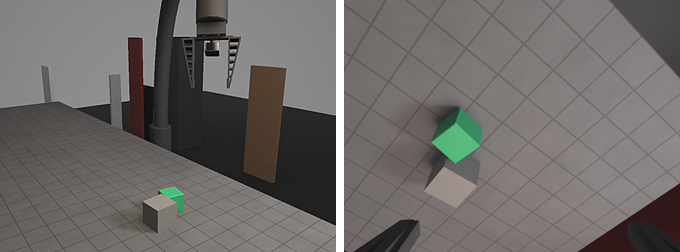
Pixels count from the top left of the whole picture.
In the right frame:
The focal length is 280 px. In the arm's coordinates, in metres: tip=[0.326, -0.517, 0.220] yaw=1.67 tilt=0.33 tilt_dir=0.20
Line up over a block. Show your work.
Block: pixel (457, 136)
Spot straight below the gripper: (513, 46)
Error right in the picture: about -0.069 m
Error up in the picture: about -0.093 m
Picture right, in the arm's axes = (cos(yaw), sin(yaw)) = (cos(1.67), sin(1.67)) = (-0.099, 0.995)
Picture up, in the arm's axes = (-sin(yaw), cos(yaw)) = (-0.995, -0.099)
Move = error right * picture right + error up * picture up = -0.069 * (-0.099, 0.995) + (-0.093) * (-0.995, -0.099) = (0.099, -0.059) m
Goal = tip + move = (0.326, -0.517) + (0.099, -0.059) = (0.425, -0.576) m
Distance to move = sqrt(0.099^2 + (-0.059)^2) = 0.115 m
Lined up before moving (within 0.02 m)? 0.115 >= 0.02, so no
